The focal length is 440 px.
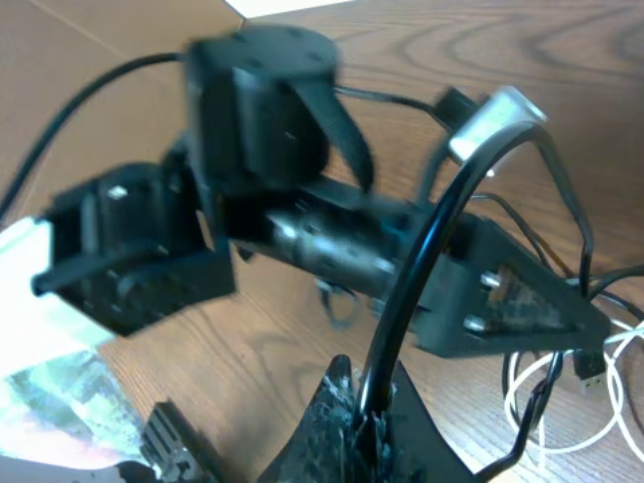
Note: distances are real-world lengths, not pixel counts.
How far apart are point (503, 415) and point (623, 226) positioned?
0.196 m

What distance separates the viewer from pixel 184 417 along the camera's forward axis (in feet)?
2.261

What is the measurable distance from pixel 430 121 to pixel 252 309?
14.40 inches

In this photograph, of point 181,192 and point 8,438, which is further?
point 8,438

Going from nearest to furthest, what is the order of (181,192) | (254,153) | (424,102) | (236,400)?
(254,153) < (181,192) < (424,102) < (236,400)

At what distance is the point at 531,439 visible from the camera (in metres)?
0.355

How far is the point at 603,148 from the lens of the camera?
15.18 inches

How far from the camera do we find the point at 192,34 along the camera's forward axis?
946 mm

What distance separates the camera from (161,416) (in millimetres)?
697

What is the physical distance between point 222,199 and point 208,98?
49 millimetres

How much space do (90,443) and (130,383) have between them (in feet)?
1.262

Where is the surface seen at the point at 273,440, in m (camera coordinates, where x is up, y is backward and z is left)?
(-0.251, -0.553, 0.060)

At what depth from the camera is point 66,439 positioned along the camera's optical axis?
3.415 ft

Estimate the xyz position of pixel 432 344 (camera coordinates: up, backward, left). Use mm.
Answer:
(-47, -196, -51)

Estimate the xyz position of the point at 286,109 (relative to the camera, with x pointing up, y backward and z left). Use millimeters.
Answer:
(55, -183, 14)

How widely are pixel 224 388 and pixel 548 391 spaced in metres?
0.451

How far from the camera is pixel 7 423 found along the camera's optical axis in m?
0.958

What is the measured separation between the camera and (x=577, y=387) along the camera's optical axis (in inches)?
13.51

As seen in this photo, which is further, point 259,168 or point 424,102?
point 424,102

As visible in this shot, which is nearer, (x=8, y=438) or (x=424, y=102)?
(x=424, y=102)

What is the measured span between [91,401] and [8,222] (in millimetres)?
463

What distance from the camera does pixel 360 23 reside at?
2.280 feet

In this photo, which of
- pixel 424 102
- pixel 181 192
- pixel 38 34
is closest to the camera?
pixel 181 192
